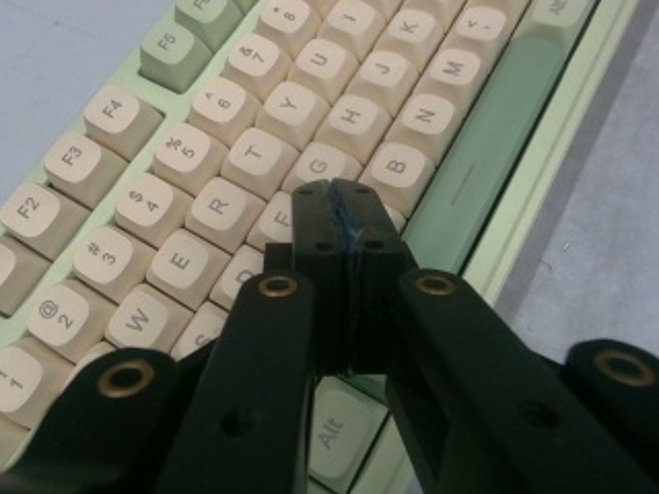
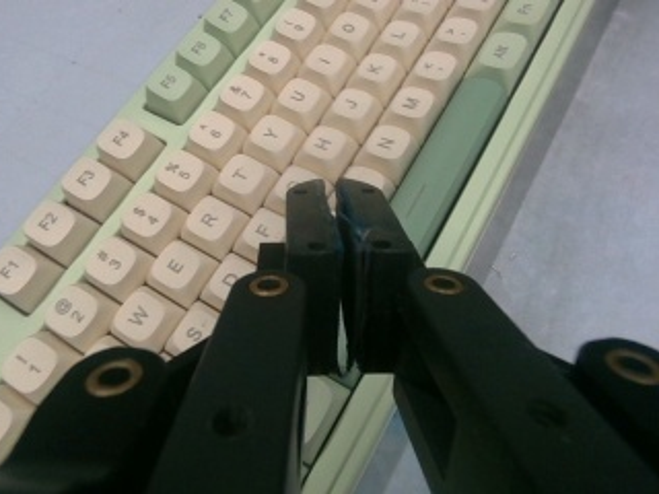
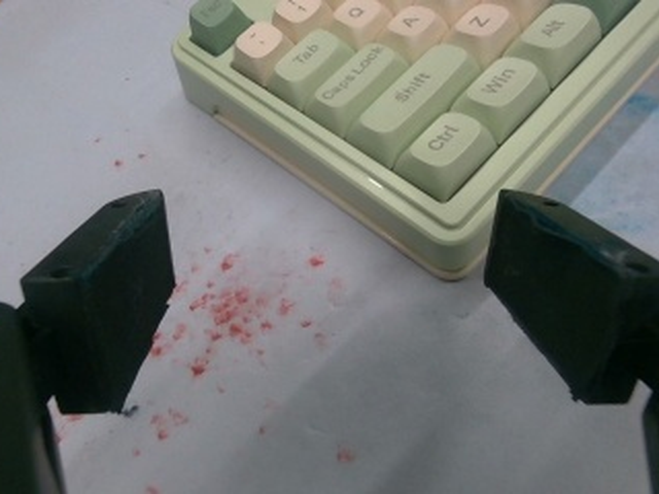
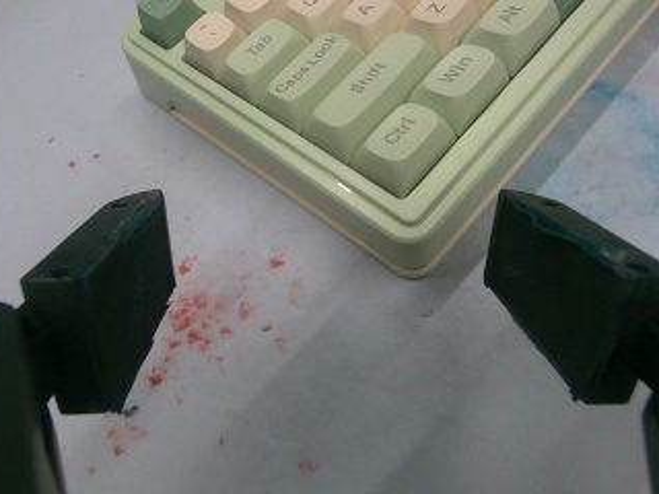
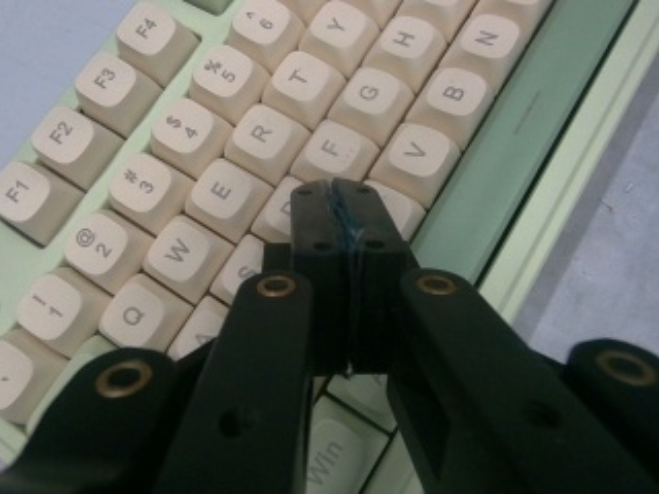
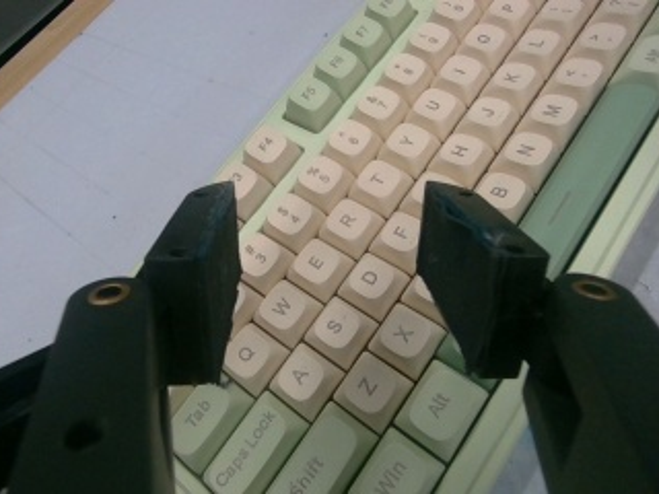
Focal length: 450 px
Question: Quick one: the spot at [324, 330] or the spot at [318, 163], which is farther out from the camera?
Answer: the spot at [318, 163]

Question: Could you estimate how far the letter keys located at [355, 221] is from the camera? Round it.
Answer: 16 centimetres

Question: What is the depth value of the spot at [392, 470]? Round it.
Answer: 12 centimetres

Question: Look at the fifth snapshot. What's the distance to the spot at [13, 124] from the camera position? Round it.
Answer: 17 centimetres

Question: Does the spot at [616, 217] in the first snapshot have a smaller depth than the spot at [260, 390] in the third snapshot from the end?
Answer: no

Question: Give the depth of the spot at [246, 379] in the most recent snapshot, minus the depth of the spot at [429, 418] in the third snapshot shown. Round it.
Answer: 2 centimetres

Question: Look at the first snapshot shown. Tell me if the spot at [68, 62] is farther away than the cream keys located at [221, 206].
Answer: yes

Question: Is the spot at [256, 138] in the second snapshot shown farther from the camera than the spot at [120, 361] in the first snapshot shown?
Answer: yes

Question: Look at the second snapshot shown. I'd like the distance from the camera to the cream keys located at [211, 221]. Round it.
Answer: 14 centimetres

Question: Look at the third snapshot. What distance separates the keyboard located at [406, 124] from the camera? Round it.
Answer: 12 centimetres

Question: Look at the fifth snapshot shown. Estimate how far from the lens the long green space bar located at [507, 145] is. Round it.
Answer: 11 centimetres

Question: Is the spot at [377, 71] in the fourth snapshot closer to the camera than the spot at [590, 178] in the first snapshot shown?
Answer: yes

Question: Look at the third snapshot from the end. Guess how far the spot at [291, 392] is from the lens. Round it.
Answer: 12 centimetres

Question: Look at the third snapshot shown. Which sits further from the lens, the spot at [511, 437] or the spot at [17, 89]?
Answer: the spot at [17, 89]

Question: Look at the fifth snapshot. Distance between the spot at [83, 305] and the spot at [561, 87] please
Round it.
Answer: 13 centimetres

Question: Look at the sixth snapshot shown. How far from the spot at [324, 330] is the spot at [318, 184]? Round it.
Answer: 5 centimetres

